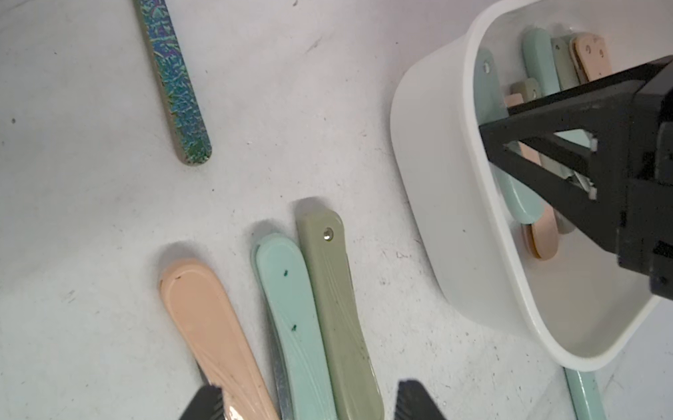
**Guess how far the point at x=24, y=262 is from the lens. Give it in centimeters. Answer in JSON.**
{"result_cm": 14.8}

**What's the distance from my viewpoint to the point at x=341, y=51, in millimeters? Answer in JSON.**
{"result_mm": 228}

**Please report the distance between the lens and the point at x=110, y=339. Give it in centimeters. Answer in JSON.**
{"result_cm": 16.4}

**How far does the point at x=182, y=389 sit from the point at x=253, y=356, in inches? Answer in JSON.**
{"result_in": 1.2}

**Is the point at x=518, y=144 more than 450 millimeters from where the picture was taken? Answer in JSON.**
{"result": false}

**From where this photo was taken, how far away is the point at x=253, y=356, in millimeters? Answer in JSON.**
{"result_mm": 188}

